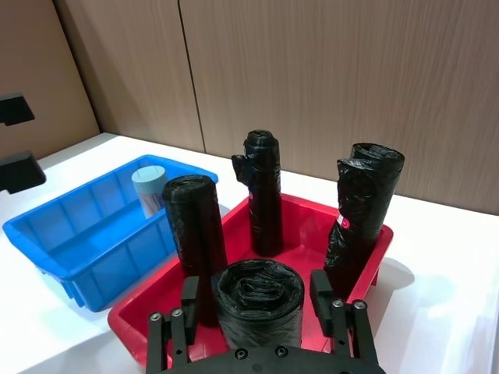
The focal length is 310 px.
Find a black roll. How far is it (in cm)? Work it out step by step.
Position in the image: (258, 300)
Edge pixels: (217, 304), (302, 302)
Apparent size = √((302 - 217)² + (304 - 302)²) = 85 px
Actual size ≈ 4.3 cm
Depth = focal length · actual size / apparent size = 310 · 4.3 / 85 = 15.7 cm
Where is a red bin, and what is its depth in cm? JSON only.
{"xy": [311, 242], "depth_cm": 39.6}
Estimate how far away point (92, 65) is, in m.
0.752
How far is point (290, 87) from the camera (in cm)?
51.1
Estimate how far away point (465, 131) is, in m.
0.407
